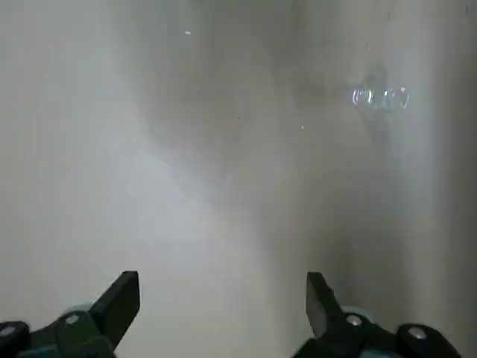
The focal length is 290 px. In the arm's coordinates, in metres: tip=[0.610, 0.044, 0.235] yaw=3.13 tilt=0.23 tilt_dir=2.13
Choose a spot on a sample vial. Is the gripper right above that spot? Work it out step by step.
Sample vial: at (380, 98)
Spot straight below the gripper: (213, 165)
Offset right in the picture ≈ 0.219 m
Offset up in the picture ≈ 0.083 m
Picture right, in the arm's axes = (cos(yaw), sin(yaw)) = (cos(3.13), sin(3.13)) = (-1.000, 0.012)
Picture up, in the arm's axes = (-sin(yaw), cos(yaw)) = (-0.012, -1.000)
Move = offset right × picture right + offset up × picture up = 0.219 × (-1.000, 0.012) + 0.083 × (-0.012, -1.000) = (-0.220, -0.080) m
Target = tip + move = (0.610, 0.044) + (-0.220, -0.080) = (0.390, -0.036) m
Length of the move = √((-0.220)² + (-0.080)²) = 0.234 m
Lined up (within 0.02 m)? 0.234 ≥ 0.02, so no
